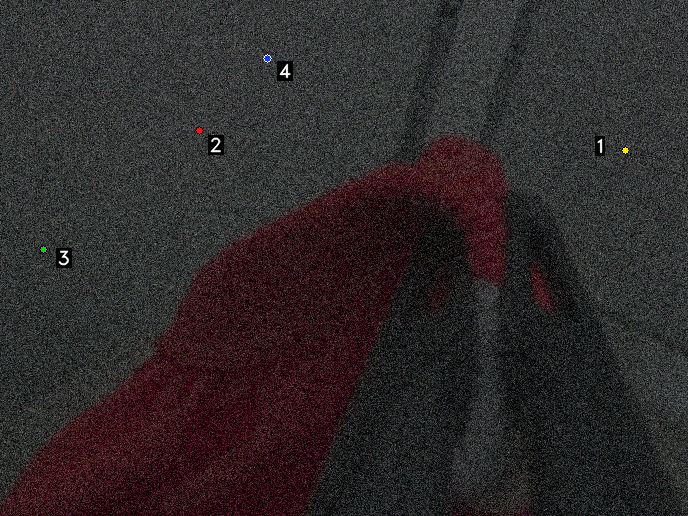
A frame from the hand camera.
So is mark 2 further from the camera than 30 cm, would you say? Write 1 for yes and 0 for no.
1
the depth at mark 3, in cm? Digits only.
75.1
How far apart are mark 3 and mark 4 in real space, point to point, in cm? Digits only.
27.4
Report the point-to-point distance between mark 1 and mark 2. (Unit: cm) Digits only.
48.4
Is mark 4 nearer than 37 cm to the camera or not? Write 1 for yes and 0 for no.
0
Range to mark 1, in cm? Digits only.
84.2
